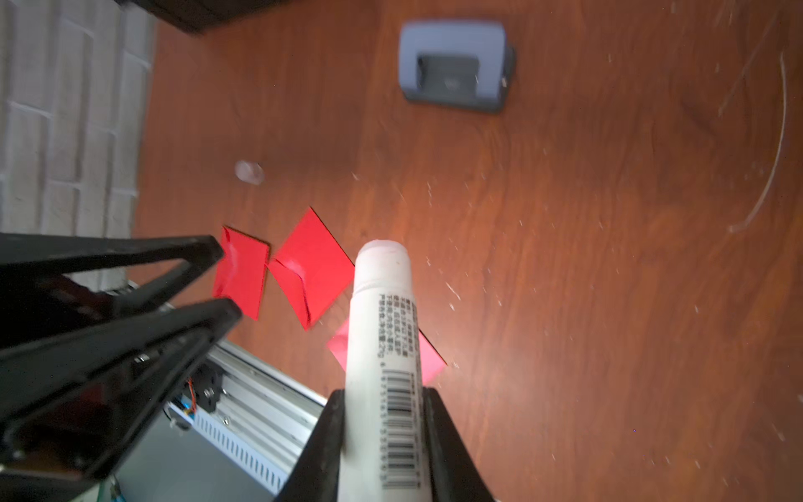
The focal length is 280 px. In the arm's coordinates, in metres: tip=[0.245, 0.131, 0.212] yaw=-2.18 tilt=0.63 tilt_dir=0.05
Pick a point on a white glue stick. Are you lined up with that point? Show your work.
White glue stick: at (383, 455)
Where the gripper would land if it went straight down: (389, 406)
Gap right in the picture ~ 0.009 m, after correcting for the viewing angle (in raw pixels, the point is left of the landing spot)
Gap up in the picture ~ 0.001 m
Picture right, in the arm's axes = (cos(yaw), sin(yaw)) = (cos(-2.18), sin(-2.18)) = (-0.572, -0.820)
Picture up, in the arm's axes = (-sin(yaw), cos(yaw)) = (0.820, -0.572)
Move = gap right * picture right + gap up * picture up = 0.009 * (-0.572, -0.820) + 0.001 * (0.820, -0.572) = (-0.004, -0.008) m
New position = tip + move = (0.245, 0.131) + (-0.004, -0.008) = (0.241, 0.123) m
Distance to move = sqrt((-0.004)**2 + (-0.008)**2) = 0.009 m
Lined up (within 0.02 m)? 0.009 < 0.02, so yes
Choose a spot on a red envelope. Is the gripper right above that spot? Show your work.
Red envelope: at (310, 267)
Where the gripper would land if it went straight down: (389, 406)
Gap right in the picture ~ -0.202 m
Gap up in the picture ~ 0.031 m
Picture right, in the arm's axes = (cos(yaw), sin(yaw)) = (cos(-2.18), sin(-2.18)) = (-0.572, -0.820)
Picture up, in the arm's axes = (-sin(yaw), cos(yaw)) = (0.820, -0.572)
Move = gap right * picture right + gap up * picture up = -0.202 * (-0.572, -0.820) + 0.031 * (0.820, -0.572) = (0.141, 0.148) m
New position = tip + move = (0.245, 0.131) + (0.141, 0.148) = (0.386, 0.279) m
Distance to move = sqrt(0.141**2 + 0.148**2) = 0.204 m
Lined up (within 0.02 m)? 0.204 >= 0.02, so no
